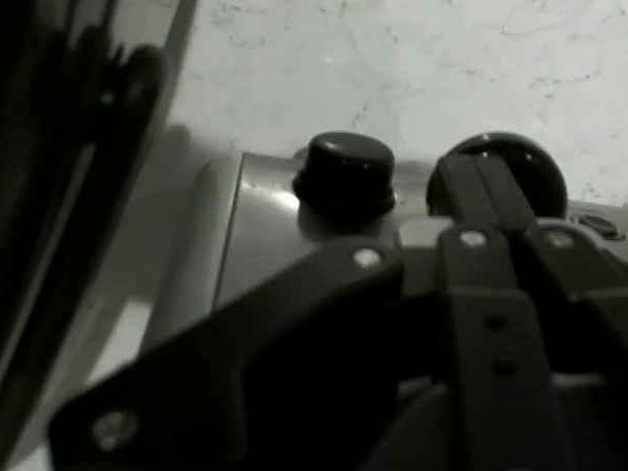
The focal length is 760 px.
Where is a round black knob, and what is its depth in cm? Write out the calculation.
Position in the image: (341, 183)
Edges: (296, 176), (392, 176)
Apparent size = 392 - 296 = 96 px
Physical size: about 2.7 cm
Distance = focal length * physical size / apparent size = 760 * 2.7 / 96 = 21.4 cm
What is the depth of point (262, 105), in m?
0.260
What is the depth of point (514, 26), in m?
0.254
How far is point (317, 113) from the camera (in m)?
0.262
